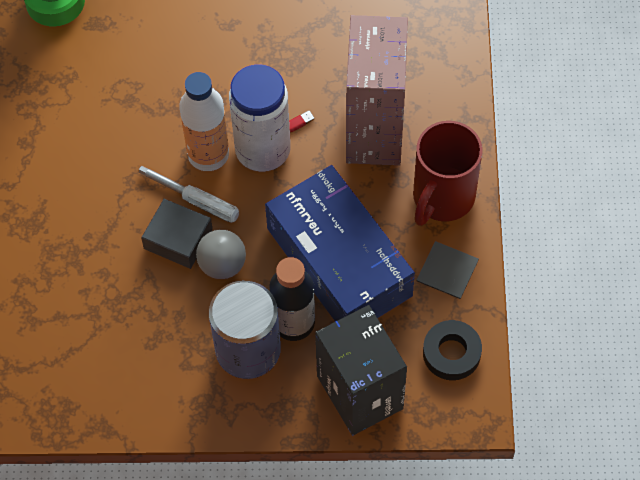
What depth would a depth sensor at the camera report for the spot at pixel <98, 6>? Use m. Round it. 2.1
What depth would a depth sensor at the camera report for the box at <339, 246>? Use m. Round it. 1.9
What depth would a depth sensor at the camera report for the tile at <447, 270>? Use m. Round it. 2.0
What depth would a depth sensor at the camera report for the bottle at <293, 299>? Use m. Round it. 1.8
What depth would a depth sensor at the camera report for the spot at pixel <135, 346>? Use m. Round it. 1.9
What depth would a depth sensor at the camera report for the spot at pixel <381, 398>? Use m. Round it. 1.8
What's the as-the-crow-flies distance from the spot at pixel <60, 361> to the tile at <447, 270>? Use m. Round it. 0.5
